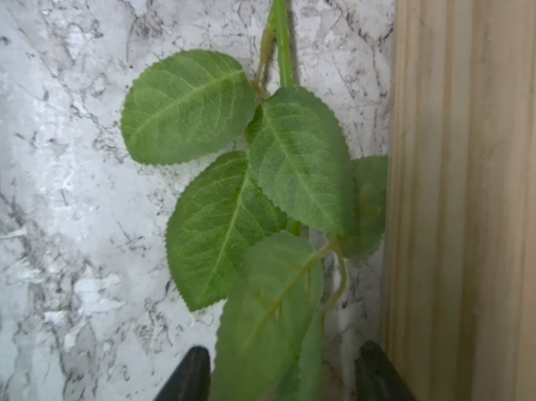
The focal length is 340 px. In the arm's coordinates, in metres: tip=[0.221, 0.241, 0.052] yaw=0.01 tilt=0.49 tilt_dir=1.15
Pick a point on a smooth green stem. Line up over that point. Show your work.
Smooth green stem: at (285, 74)
Spot straight below the gripper: (282, 365)
Offset right in the picture ≈ 0.008 m
Offset up in the picture ≈ 0.087 m
Picture right, in the arm's axes = (cos(yaw), sin(yaw)) = (cos(0.01), sin(0.01)) = (1.000, 0.010)
Picture up, in the arm's axes = (-sin(yaw), cos(yaw)) = (-0.010, 1.000)
Move = offset right × picture right + offset up × picture up = 0.008 × (1.000, 0.010) + 0.087 × (-0.010, 1.000) = (0.007, 0.087) m
Target = tip + move = (0.221, 0.241) + (0.007, 0.087) = (0.228, 0.328) m
Distance to move = √(0.007² + 0.087²) = 0.087 m
Lined up before the move (within 0.02 m)? 0.087 ≥ 0.02, so no
